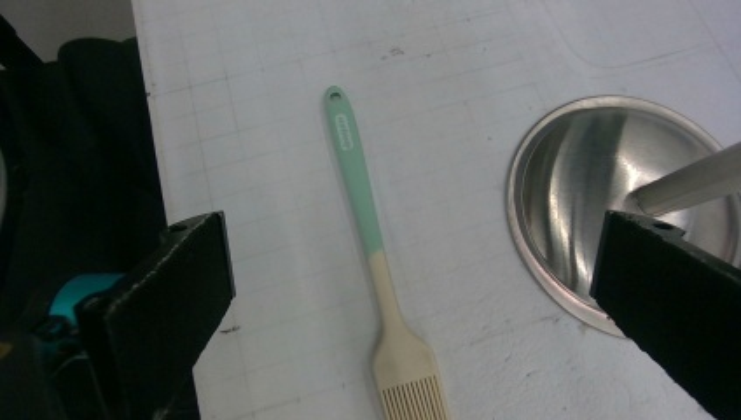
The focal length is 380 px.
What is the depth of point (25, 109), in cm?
34.7
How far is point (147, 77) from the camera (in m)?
0.24
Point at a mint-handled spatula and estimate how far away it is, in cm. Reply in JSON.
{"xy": [404, 366], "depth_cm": 19.8}
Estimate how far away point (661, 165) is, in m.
0.23
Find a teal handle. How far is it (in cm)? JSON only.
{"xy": [343, 126], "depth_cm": 23.5}
